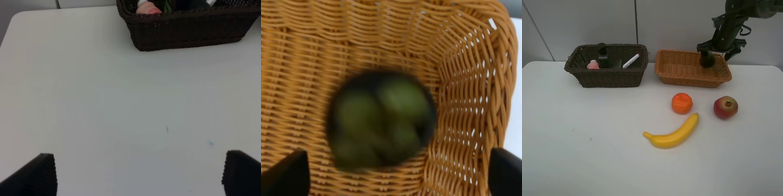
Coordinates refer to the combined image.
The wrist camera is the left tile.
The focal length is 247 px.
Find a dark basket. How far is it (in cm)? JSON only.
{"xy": [184, 32], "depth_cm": 47.2}
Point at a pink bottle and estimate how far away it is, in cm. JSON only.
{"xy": [147, 7], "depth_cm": 49.1}
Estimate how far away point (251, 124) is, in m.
0.412
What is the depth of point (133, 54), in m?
0.518
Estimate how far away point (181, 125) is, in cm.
40.9
